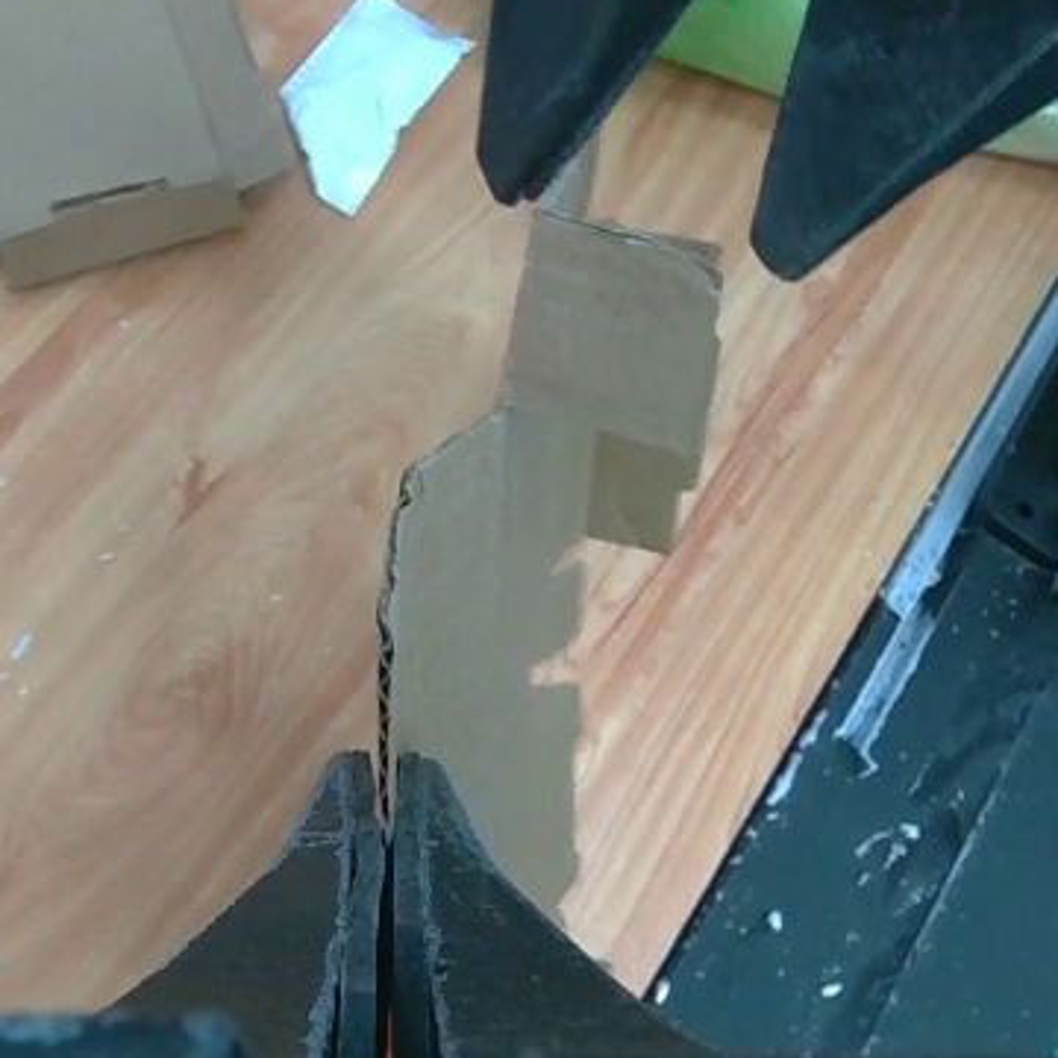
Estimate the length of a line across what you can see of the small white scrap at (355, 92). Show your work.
Actual size ≈ 4.3 cm
Opposite edges: (309, 60), (403, 125)
Size in the image = sqrt((403 - 309)^2 + (125 - 60)^2) = 114 px
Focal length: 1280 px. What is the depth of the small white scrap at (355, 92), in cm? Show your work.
Distance from the camera = focal length * actual size / size in the image = 1280 * 4.3 / 114 = 48.3 cm
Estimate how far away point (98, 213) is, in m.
0.403
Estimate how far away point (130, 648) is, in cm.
38.5
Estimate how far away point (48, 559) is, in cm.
38.9
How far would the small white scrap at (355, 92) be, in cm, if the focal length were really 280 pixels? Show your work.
Distance from the camera = focal length * actual size / size in the image = 280 * 4.3 / 114 = 10.6 cm
